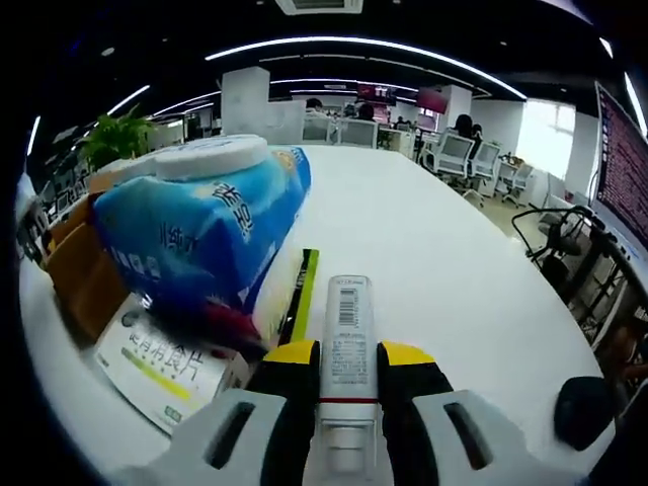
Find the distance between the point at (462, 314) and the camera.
6.2 inches
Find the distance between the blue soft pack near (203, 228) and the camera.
2.3 inches
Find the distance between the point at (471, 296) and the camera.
6.9 inches
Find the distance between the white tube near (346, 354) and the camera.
3.7 inches
